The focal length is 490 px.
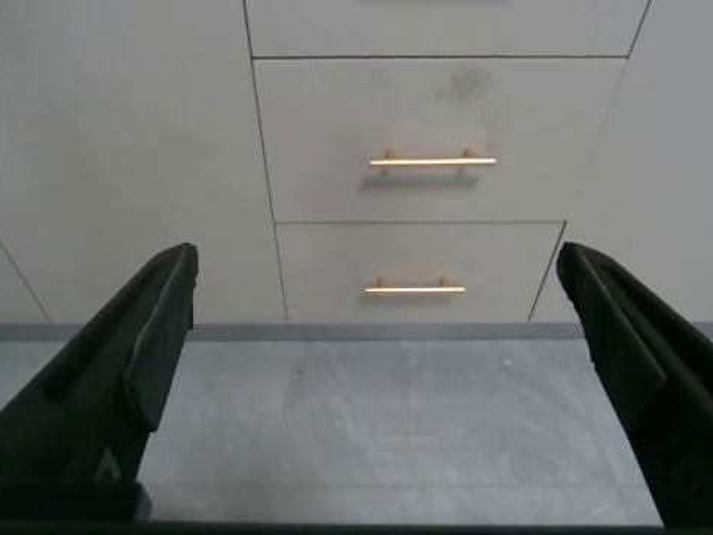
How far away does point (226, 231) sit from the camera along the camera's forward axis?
0.69 metres

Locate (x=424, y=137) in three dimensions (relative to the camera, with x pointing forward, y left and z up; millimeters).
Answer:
(588, -81, 157)

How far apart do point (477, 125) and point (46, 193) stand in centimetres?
55.9

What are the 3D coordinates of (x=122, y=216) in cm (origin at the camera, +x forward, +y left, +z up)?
(66.1, 32.1, 7.1)

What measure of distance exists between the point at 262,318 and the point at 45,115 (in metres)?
0.43

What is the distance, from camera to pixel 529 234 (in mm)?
709

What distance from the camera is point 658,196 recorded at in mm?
674

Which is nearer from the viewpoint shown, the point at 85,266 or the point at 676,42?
the point at 676,42

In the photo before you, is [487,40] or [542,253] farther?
[542,253]

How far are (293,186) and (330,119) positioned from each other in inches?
4.22

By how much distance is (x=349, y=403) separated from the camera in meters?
0.80

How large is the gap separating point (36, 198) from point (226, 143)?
0.28 metres

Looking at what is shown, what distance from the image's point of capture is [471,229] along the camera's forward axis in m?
0.70

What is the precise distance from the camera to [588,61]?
0.53m

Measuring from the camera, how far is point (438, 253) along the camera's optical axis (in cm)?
72.8

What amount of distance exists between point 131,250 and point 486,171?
51.2cm

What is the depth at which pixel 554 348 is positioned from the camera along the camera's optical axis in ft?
2.91

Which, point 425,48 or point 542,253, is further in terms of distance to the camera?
point 542,253

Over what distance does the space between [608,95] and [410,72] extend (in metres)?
0.23

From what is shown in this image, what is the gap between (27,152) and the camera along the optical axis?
1.920 ft

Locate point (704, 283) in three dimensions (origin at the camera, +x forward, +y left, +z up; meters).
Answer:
(0.814, -0.576, -0.026)
